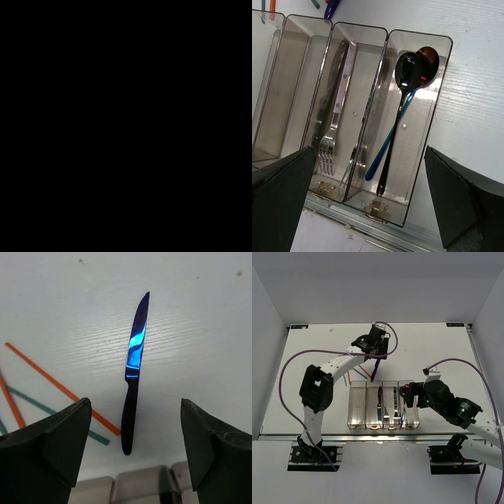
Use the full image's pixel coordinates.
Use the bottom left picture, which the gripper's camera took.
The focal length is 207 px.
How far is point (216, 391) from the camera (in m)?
0.278
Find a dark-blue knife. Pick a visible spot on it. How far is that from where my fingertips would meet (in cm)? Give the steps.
Where the fingertips would meet: at (135, 403), depth ≈ 14.9 cm
Dark-blue knife: at (133, 372), depth ≈ 27.1 cm
Ahead = object depth − fingertip depth = 27.1 − 14.9 = 12.2 cm
Right of the fingertips ≈ -0.7 cm
Down from the fingertips ≈ -2.7 cm
Total distance = √(ahead² + right² + down²) = √(12.2² + (-0.7)² + (-2.7)²) = 12.5 cm
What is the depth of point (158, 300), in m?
0.267
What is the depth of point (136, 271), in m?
0.264
